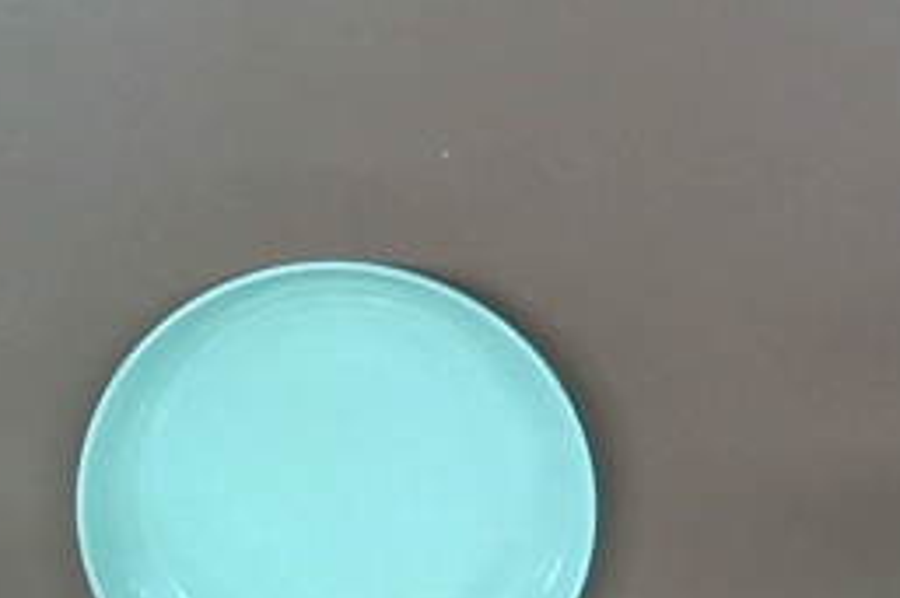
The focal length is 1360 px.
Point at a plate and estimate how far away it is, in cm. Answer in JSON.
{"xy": [330, 466], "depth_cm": 54.3}
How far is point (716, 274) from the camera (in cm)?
54.2
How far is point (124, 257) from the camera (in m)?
0.53
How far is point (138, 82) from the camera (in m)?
0.52
